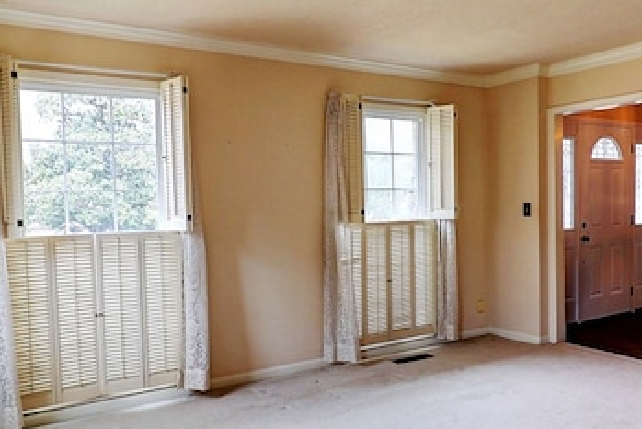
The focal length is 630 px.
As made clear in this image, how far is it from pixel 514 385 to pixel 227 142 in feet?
8.75

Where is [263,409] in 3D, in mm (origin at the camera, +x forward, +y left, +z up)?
(4016, 360, -1252)

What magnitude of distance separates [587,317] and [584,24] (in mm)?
3422

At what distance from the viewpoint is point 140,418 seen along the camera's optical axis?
12.9 ft

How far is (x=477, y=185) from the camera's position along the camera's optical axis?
233 inches

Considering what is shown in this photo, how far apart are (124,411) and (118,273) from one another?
0.89 meters

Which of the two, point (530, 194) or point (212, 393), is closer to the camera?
point (212, 393)

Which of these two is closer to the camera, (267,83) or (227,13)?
(227,13)

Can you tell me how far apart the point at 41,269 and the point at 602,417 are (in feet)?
11.4

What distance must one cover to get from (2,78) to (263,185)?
180 cm

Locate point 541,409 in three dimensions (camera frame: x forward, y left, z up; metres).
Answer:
(3.78, -1.37, -1.21)

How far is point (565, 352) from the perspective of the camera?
517 cm

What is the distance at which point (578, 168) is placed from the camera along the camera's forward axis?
6307 millimetres

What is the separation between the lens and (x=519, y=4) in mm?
3766

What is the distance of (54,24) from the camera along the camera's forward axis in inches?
158

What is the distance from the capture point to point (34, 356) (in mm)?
3888

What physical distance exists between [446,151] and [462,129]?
0.51 m

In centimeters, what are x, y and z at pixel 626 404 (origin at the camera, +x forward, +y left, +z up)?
(380, -192, -119)

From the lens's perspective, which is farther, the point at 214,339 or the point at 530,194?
the point at 530,194

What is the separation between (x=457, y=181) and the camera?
552 centimetres

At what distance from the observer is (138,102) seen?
4.30 metres
